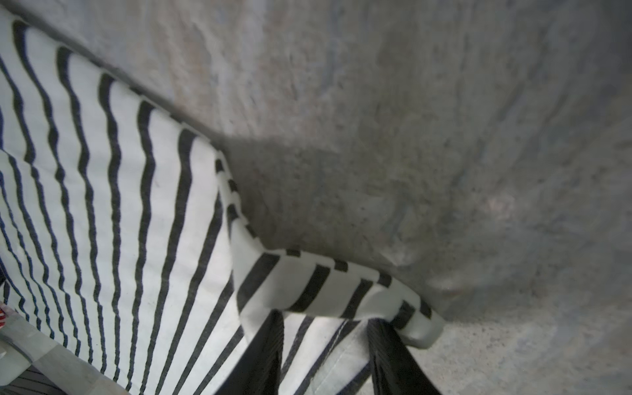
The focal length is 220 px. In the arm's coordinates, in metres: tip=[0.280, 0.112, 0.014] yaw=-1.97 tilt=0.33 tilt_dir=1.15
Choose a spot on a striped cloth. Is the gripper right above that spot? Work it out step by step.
Striped cloth: pixel (143, 273)
Spot straight below the gripper: (327, 303)
Error right in the picture ≈ -0.119 m
Error up in the picture ≈ -0.017 m, after correcting for the viewing angle (in raw pixels, the point is above the landing spot)
Picture right, in the arm's axes = (cos(yaw), sin(yaw)) = (cos(-1.97), sin(-1.97)) = (-0.389, -0.921)
Picture up, in the arm's axes = (-sin(yaw), cos(yaw)) = (0.921, -0.389)
Move = error right × picture right + error up × picture up = -0.119 × (-0.389, -0.921) + (-0.017) × (0.921, -0.389) = (0.031, 0.116) m
New position = tip + move = (0.280, 0.112) + (0.031, 0.116) = (0.311, 0.228) m
Length of the move = √(0.031² + 0.116²) = 0.120 m
Lined up (within 0.02 m)? 0.120 ≥ 0.02, so no
